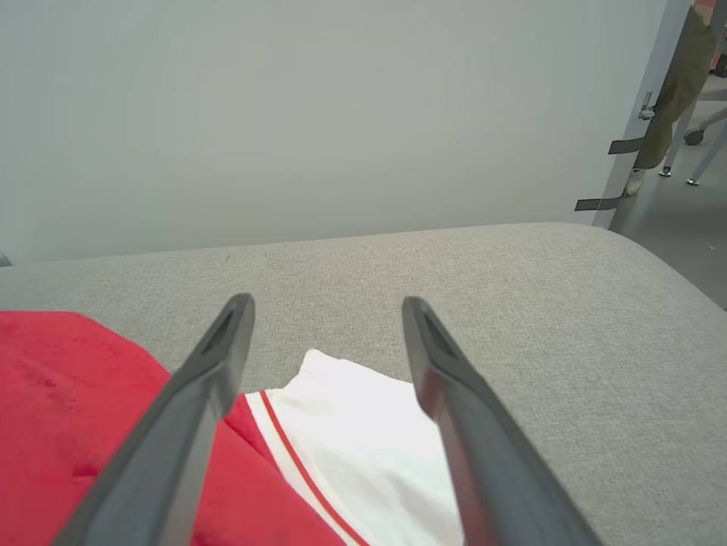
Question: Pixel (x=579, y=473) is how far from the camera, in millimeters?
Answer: 222 mm

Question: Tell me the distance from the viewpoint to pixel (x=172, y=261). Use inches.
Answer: 16.5 in

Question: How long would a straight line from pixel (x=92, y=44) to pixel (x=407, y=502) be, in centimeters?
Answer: 65.6 cm

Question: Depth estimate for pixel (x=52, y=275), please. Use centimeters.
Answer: 39.7 cm

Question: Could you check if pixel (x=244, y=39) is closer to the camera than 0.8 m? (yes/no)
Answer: Yes

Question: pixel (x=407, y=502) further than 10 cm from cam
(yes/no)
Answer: Yes

